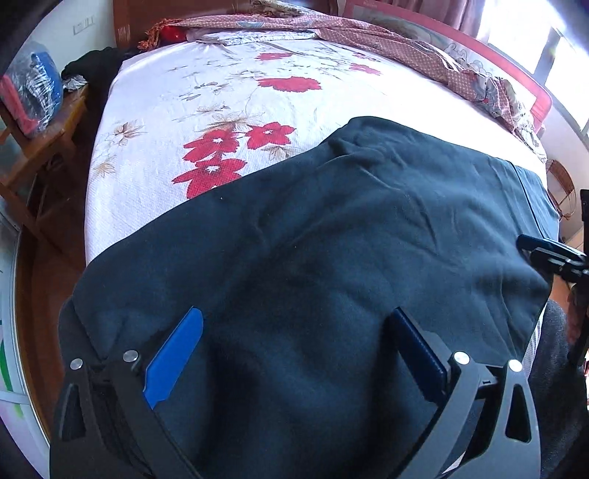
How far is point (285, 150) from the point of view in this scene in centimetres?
19.3

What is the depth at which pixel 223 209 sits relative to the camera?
0.139 meters

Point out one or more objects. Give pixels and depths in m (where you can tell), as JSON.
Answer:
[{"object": "bed", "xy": [166, 121], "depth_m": 0.210}, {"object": "wooden chair", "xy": [56, 130]}, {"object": "patterned quilt", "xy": [387, 40]}]

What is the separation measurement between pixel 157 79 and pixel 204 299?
0.487 meters

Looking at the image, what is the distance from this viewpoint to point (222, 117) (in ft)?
0.712

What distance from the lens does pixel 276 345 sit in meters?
0.101

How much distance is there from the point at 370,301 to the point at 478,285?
9.1cm

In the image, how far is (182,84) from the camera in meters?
0.279

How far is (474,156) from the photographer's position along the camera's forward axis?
20.8cm

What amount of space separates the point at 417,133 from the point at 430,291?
6.96 inches

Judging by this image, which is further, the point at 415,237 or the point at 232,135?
the point at 232,135

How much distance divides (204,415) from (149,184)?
174mm

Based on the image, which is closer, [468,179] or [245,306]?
[245,306]

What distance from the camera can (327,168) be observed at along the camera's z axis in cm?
15.8

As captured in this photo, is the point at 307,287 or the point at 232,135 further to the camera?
the point at 232,135

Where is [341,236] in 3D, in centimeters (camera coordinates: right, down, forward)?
(2.8, -0.7, 13.1)

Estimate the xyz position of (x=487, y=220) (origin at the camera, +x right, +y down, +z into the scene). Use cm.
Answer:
(18.0, -2.5, 15.2)

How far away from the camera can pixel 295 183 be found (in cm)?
15.1
